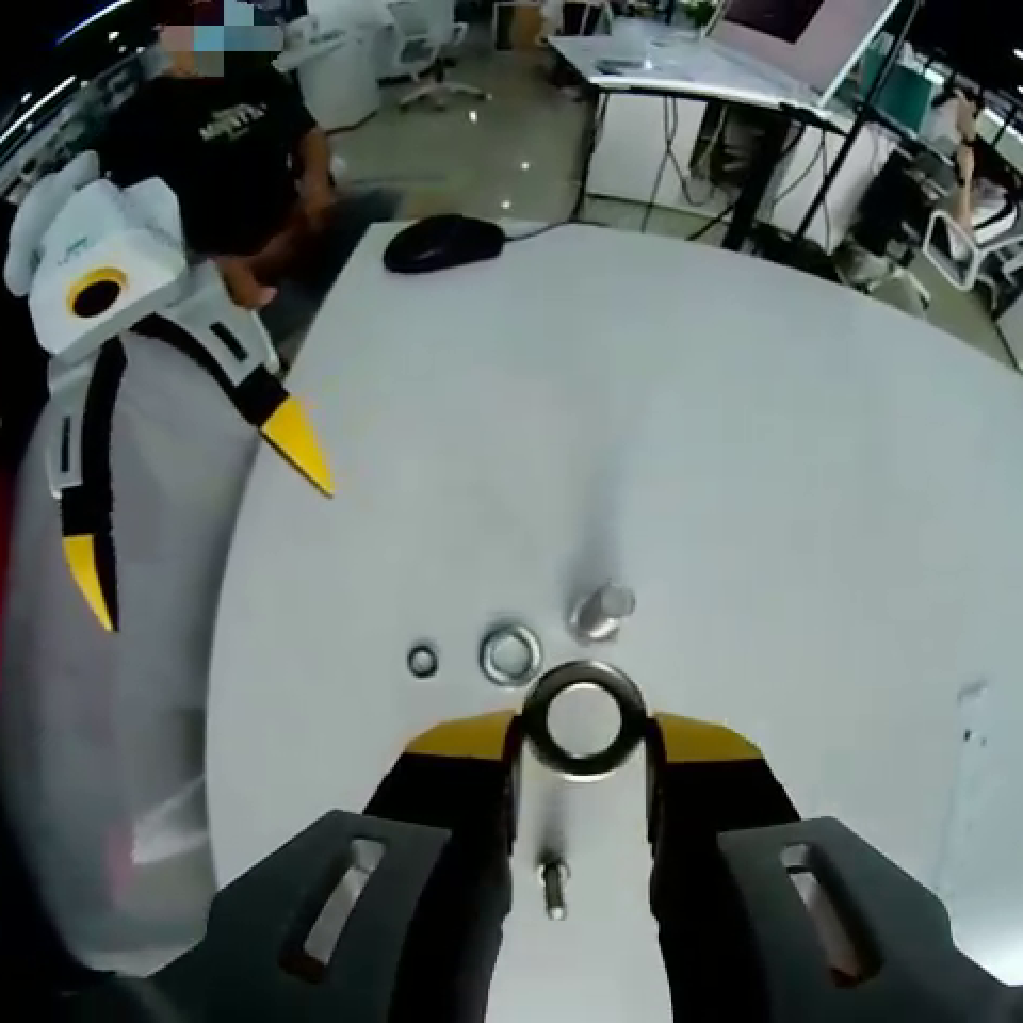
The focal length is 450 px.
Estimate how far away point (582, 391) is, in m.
0.31
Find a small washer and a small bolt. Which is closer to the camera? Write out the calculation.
Small washer: at (508, 634), depth: about 24.7 cm
Small bolt: at (555, 874), depth: about 18.7 cm
Depths: 18.7 < 24.7
Answer: small bolt
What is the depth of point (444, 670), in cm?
23.8
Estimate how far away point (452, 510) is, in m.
0.27
